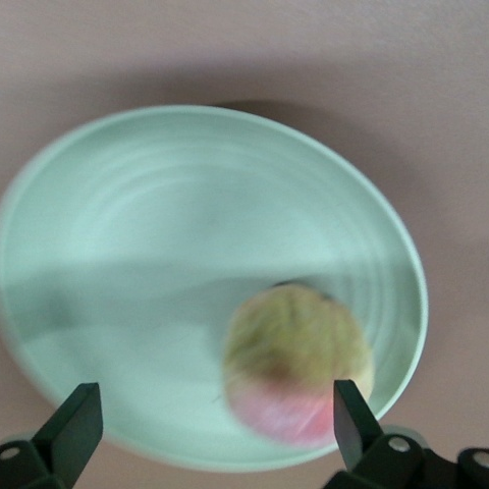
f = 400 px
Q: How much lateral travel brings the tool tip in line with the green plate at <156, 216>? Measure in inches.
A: 1.3 inches to the left
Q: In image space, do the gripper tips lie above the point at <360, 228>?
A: no
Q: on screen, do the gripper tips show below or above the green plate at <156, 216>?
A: below
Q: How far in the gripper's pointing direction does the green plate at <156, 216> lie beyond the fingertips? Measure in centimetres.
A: 4.9 centimetres
